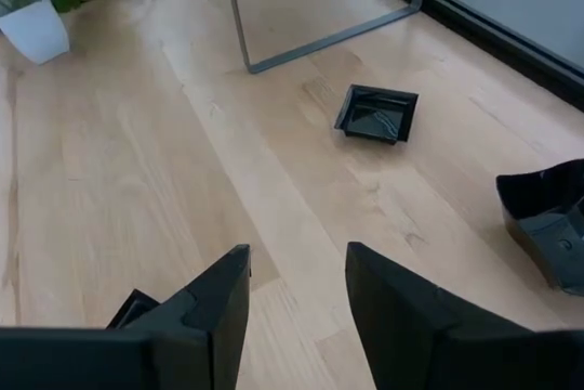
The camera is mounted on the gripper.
For the fingers to point straight at the square plate located at <380, 114>, how much horizontal and vertical travel is needed? Roughly is fine. Answer in a sentence.
To center the square plate located at <380, 114> on the tool axis, the gripper moves 10 cm to the right and 1 cm up.
how far forward must the claw go to be level with the square plate located at <380, 114>
Roughly is fine. Answer in a sentence.
Along the tool axis, the square plate located at <380, 114> sits beyond the tool tip by 23 cm.
